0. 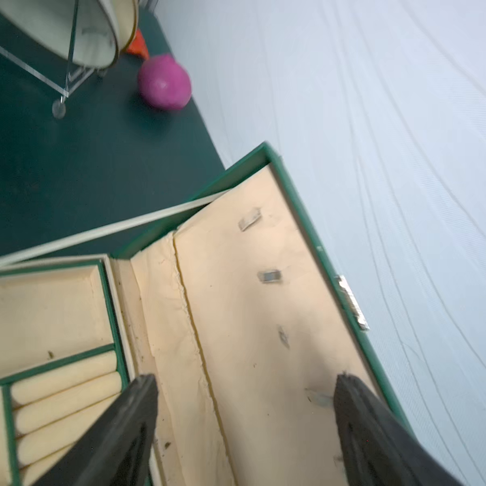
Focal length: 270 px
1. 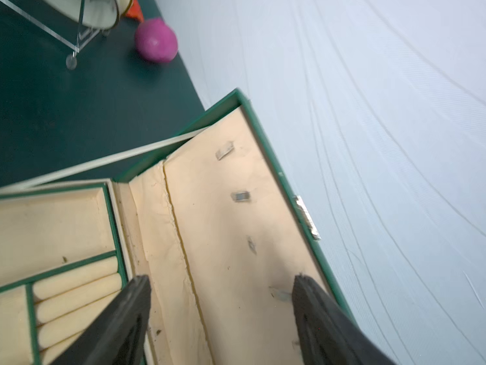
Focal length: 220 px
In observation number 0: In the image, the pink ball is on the left.
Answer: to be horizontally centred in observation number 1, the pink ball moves right.
